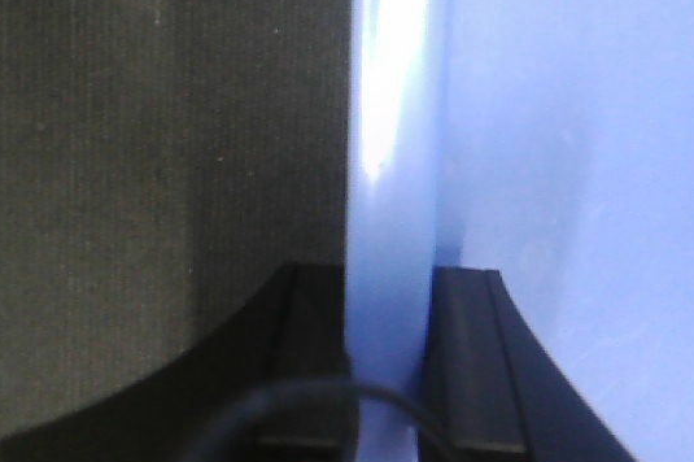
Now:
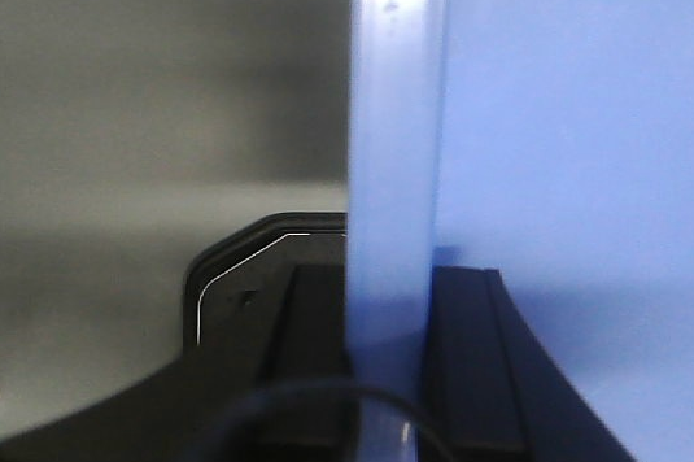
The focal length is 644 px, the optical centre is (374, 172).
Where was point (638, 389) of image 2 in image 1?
[640, 398]
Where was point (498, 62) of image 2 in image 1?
[499, 71]
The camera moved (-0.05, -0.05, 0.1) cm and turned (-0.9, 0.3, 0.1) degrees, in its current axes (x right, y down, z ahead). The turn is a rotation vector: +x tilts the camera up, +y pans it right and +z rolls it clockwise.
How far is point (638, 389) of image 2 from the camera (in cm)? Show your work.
In image 1: (640, 398)
Lens distortion: small
Without the rotation = (640, 398) rotated by (0.9, -0.3, -0.1) degrees = (635, 386)
Parallax in x = 635 - 638 = -3 px, too small to triangulate
Depth by eye ~ 14.8 cm
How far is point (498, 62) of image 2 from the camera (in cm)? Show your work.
In image 1: (499, 71)
Lens distortion: small
Without the rotation = (499, 71) rotated by (0.9, -0.3, -0.1) degrees = (496, 60)
Parallax in x = 496 - 498 = -2 px, too small to triangulate
Depth by eye ~ 12.6 cm
